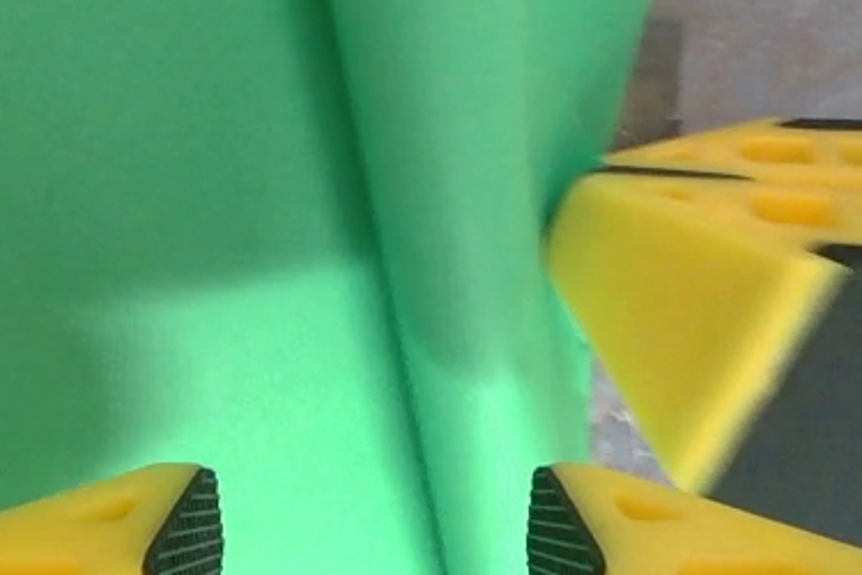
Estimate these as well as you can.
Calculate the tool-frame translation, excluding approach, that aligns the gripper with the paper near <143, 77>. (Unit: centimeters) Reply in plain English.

In the gripper's own frame, pointing the fingers straight at the paper near <143, 77> calls for a shift of 2.2 centimeters left and 4.2 centimeters up.

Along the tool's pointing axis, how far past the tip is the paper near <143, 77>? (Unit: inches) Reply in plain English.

For the fingertips to be even with the paper near <143, 77>, the arm must advance 0.5 inches.

